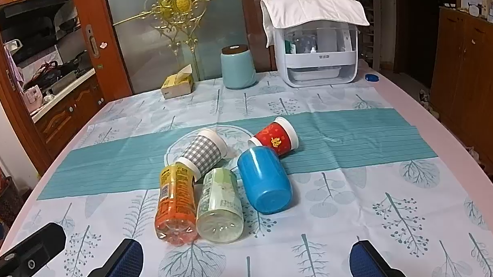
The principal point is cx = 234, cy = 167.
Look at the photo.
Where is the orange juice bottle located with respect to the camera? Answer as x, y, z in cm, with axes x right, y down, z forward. (-12.3, 6.4, 41.9)
